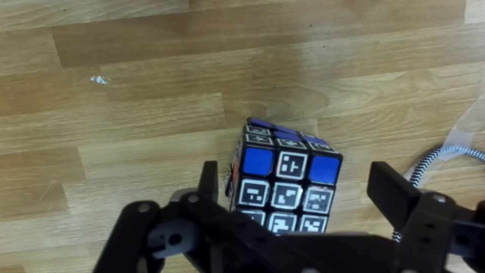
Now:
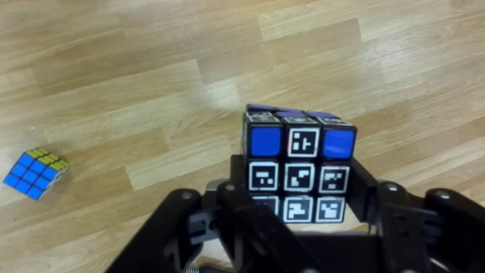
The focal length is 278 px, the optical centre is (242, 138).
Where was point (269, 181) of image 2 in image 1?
moved
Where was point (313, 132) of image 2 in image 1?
moved
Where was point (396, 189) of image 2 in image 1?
on the gripper
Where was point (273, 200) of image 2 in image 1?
moved
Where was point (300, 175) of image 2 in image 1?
moved
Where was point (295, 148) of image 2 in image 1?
moved
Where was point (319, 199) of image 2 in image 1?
moved
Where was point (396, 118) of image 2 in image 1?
out of view
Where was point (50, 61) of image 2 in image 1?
out of view
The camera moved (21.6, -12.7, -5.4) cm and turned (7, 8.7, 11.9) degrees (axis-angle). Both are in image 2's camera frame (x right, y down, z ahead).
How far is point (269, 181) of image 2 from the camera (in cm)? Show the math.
Match in image 1: it moved, so can't triangulate
Estimated depth ≈ 14.3 cm
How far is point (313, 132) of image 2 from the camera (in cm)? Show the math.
Match in image 1: it moved, so can't triangulate
Estimated depth ≈ 14.1 cm
